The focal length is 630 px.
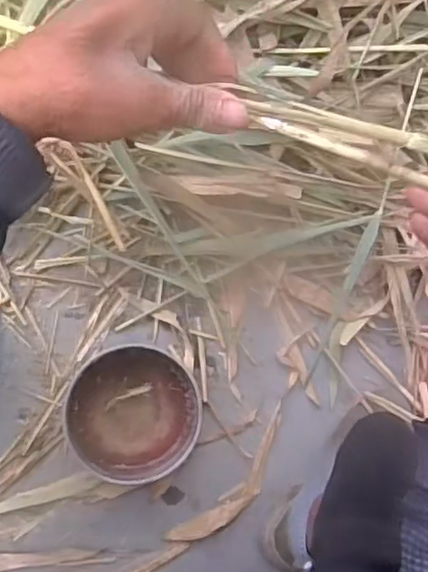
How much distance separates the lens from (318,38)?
72.4cm

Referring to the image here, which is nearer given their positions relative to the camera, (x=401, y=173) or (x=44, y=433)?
(x=401, y=173)

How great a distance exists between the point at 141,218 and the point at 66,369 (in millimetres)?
217

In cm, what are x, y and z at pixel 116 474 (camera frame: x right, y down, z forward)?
(-12.0, 23.1, 77.2)

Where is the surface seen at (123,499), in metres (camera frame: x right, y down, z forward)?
(-0.118, 0.278, 0.819)

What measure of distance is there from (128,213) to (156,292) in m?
0.109

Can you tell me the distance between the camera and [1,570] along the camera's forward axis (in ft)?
2.488

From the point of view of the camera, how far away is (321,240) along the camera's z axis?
84.9cm

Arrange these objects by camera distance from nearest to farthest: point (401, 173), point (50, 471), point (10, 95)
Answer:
point (10, 95), point (401, 173), point (50, 471)

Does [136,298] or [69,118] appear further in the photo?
[136,298]

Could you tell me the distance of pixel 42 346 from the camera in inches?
31.90

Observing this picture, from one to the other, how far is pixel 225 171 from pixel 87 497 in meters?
0.448

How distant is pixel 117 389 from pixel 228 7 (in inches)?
18.48

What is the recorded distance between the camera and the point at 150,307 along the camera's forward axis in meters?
0.830

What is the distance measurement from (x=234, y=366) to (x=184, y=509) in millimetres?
200

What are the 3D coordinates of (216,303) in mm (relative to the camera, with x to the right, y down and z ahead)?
(4, 24, 844)

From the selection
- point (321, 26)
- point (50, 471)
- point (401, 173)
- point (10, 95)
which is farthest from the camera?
point (50, 471)

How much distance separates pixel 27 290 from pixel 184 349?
0.217 m

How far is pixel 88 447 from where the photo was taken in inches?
30.17

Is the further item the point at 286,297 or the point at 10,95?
the point at 286,297

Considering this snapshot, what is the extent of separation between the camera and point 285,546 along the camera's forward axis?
781 mm

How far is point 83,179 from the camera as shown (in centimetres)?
72.9

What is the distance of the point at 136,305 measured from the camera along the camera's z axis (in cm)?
82.7
